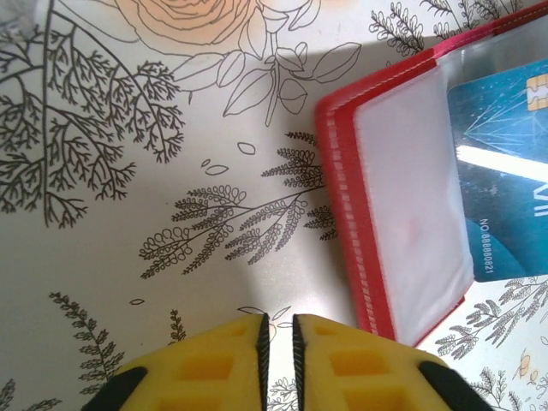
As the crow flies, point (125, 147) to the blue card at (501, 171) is 123 millimetres.
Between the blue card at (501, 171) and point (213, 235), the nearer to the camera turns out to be point (213, 235).
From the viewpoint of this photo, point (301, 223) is 105 millimetres away.
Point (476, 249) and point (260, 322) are 100 millimetres apart.
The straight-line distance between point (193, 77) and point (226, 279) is 55 millimetres.
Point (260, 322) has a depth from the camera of 83 millimetres.
